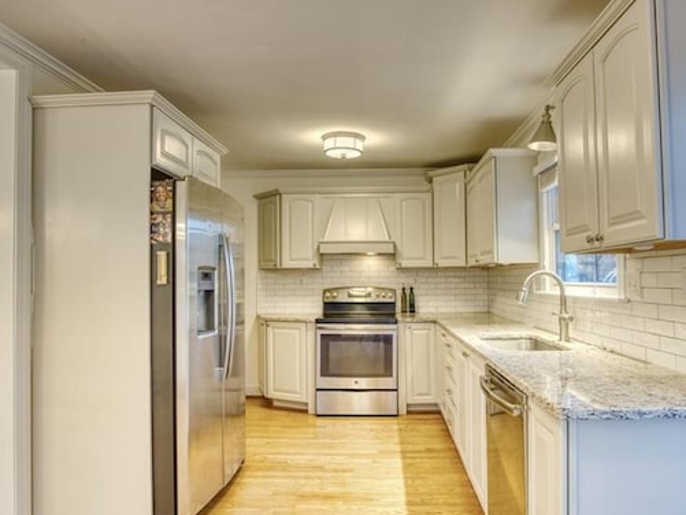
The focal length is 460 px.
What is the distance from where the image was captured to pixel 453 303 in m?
4.70

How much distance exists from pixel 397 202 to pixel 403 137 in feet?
2.96

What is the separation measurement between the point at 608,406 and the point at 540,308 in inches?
78.5

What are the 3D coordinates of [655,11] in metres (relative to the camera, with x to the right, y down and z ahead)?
(0.93, -0.73, 1.31)

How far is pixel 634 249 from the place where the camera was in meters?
1.79

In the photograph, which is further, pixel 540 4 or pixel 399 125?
pixel 399 125

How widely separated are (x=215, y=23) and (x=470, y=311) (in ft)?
11.7

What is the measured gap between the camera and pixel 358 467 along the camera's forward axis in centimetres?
300

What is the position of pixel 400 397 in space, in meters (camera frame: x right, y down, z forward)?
(0.53, 1.28, 4.12)

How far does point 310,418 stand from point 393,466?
1.29 metres

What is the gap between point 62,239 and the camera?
2.38 metres

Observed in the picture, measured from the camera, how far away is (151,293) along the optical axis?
232 cm

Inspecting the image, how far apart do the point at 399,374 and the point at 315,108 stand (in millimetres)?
2417

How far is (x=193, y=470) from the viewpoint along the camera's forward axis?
7.71ft

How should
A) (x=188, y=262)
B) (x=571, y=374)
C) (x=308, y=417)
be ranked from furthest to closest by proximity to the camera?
(x=308, y=417) > (x=188, y=262) > (x=571, y=374)

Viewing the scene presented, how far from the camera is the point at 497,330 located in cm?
305

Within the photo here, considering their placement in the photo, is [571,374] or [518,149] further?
[518,149]

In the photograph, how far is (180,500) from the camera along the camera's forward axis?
7.53 ft

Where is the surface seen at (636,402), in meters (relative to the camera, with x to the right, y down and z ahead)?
(0.86, 0.43, 1.28)

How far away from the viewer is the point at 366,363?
416 cm

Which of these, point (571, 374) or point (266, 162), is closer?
point (571, 374)

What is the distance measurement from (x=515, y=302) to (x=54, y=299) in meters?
3.18

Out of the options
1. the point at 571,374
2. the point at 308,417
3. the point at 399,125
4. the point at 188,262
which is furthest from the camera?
the point at 308,417
